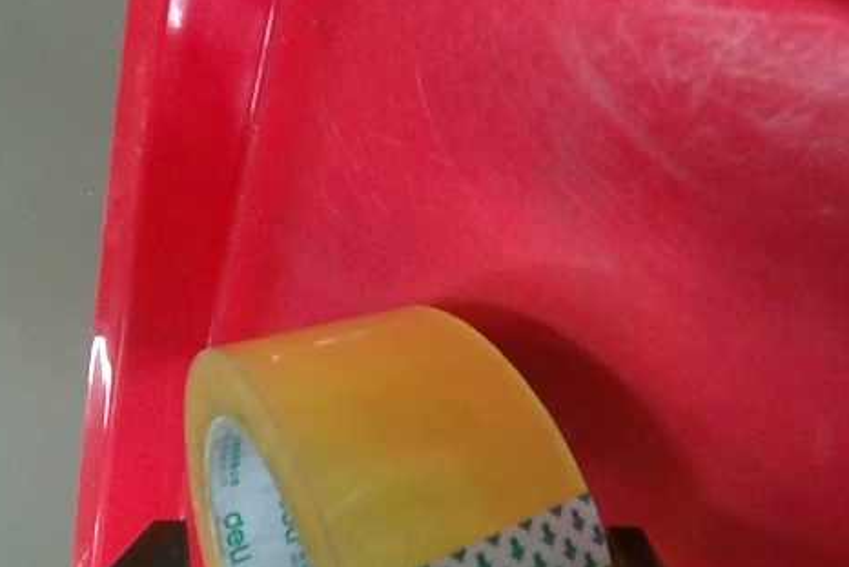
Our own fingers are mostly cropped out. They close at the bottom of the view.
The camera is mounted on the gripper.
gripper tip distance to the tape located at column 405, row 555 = 5.1 cm.
